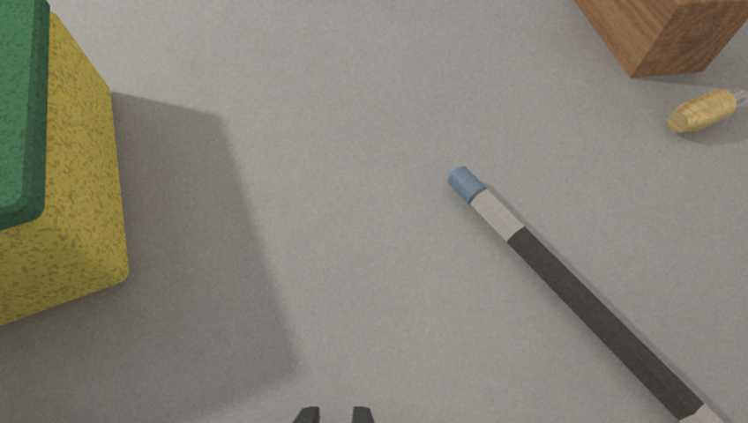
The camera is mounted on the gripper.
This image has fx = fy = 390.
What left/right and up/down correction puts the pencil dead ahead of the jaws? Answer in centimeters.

6.1 to the right / 1.6 up

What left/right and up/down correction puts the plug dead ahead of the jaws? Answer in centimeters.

12.0 to the right / 6.4 up

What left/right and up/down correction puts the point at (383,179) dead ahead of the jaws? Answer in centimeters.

1.1 to the right / 4.2 up

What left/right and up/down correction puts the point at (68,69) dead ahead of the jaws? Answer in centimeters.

8.7 to the left / 7.6 up

